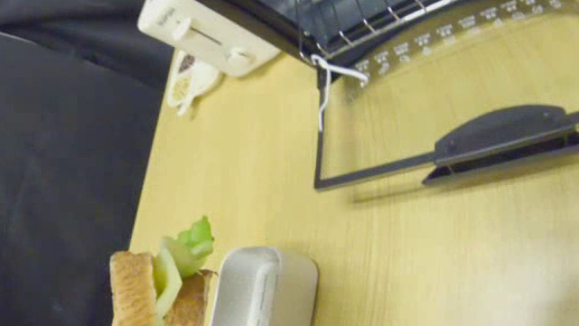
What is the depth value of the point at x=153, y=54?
75.1 cm
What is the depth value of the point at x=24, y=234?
62.6 cm
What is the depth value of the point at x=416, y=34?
29.7 cm
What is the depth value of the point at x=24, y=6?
56.3 cm
